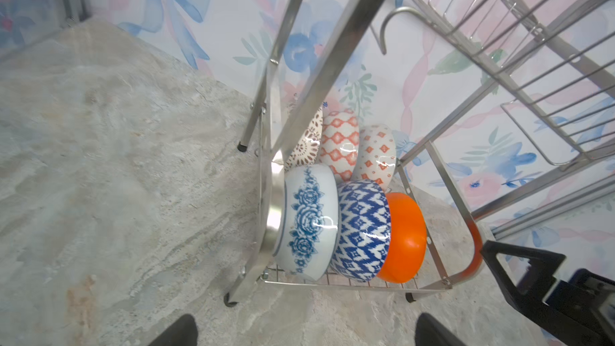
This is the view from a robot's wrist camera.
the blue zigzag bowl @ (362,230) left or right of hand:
right
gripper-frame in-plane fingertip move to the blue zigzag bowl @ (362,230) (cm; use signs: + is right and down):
[5.8, 4.2]
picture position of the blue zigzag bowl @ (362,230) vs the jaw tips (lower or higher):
higher
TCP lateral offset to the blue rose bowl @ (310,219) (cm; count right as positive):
0.5
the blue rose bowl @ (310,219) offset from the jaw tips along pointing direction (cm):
10.2
